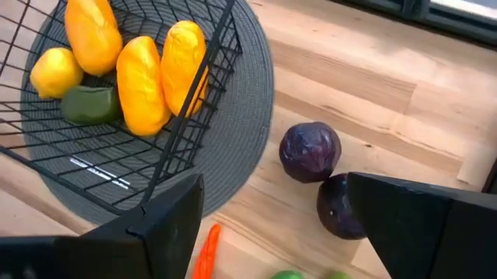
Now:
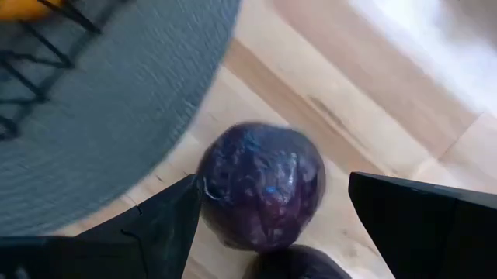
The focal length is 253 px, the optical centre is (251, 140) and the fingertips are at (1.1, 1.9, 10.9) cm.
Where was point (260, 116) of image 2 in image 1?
[299, 121]
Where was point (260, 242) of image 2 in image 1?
[315, 168]
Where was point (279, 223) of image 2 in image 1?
[319, 157]
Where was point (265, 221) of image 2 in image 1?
[315, 158]
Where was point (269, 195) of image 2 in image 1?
[313, 147]
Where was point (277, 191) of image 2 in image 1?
[314, 145]
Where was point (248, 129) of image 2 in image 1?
[296, 127]
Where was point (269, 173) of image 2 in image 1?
[309, 139]
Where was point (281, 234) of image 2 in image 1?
[324, 161]
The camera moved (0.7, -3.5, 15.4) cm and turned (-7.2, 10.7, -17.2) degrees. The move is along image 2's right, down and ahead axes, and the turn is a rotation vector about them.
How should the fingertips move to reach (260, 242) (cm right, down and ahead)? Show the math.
Same point in image 1: (315, 168)
Lens distortion: small
With the camera's turn undone = (315, 168) rotated by (7.2, -10.7, 17.2) degrees = (261, 146)
Parallax in y = 146 − 242 = -96 px
Pixels from centre = 146 − 140 = 6 px
Depth = (focal length × move down − pixels from centre × move ahead) / parallax = (253 × (-3.5) − 6 × 15.4) / (-96) = (-885.5 − 92.4) / (-96) = -977.9 / (-96) = 10.2 cm
Right of the camera = (x − centre x) × depth / focal length = (260 − 251) × 10.2 / 253 = 0.4 cm
Down from the camera = (y − centre y) × depth / focal length = (242 − 140) × 10.2 / 253 = 4.1 cm
From the fingertips = (right, down, depth) − fingertips = (0.4, 4.1, 10.2) − (1.1, 1.9, 10.9) = (-0.7, 2.2, -0.7) cm
Between the fingers? no
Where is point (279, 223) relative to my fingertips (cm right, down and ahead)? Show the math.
Same point in image 1: (319, 157)
Lens distortion: small
With the camera's turn undone = (319, 157) rotated by (7.2, -10.7, 17.2) degrees = (268, 137)
Parallax in y = 137 − 223 = -86 px
Pixels from centre = 137 − 140 = -3 px
Depth = (focal length × move down − pixels from centre × move ahead) / parallax = (253 × (-3.5) − (-3) × 15.4) / (-86) = (-885.5 − (-46.2)) / (-86) = -839.3 / (-86) = 9.8 cm
Right of the camera = (x − centre x) × depth / focal length = (279 − 251) × 9.8 / 253 = 1.1 cm
Down from the camera = (y − centre y) × depth / focal length = (223 − 140) × 9.8 / 253 = 3.2 cm
From the fingertips = (right, down, depth) − fingertips = (1.1, 3.2, 9.8) − (1.1, 1.9, 10.9) = (0.0, 1.3, -1.1) cm
Between the fingers? yes
